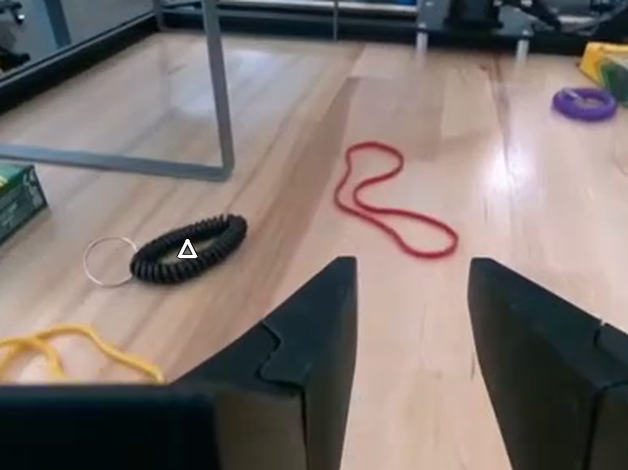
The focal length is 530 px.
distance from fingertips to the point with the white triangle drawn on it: 19 centimetres.
